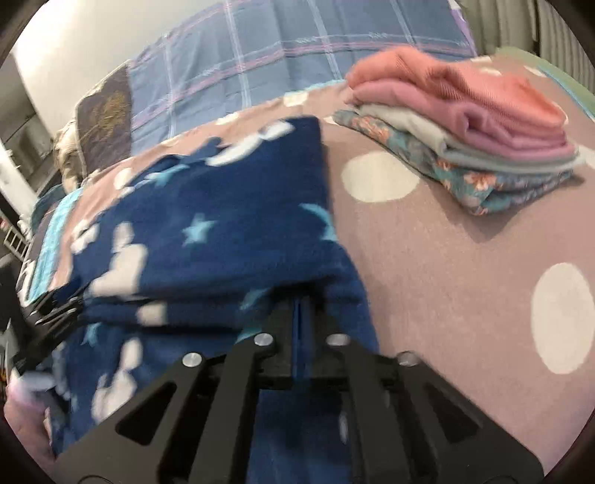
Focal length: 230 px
farther from viewpoint pixel (251, 209) vs pixel (209, 117)	pixel (209, 117)
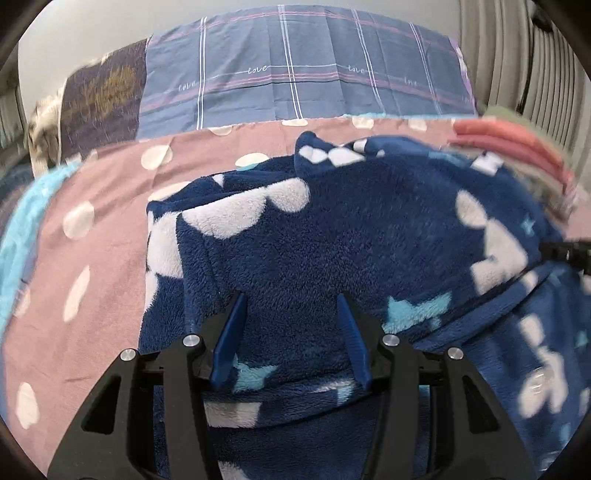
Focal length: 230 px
farther from viewpoint pixel (301, 420) vs pixel (256, 205)	pixel (256, 205)
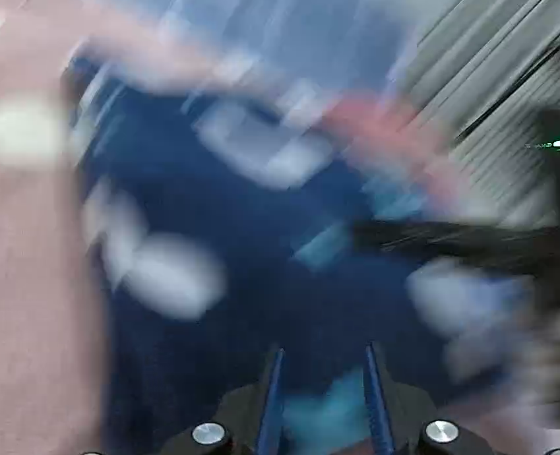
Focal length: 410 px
farther from viewpoint pixel (157, 32) vs pixel (39, 74)	pixel (157, 32)
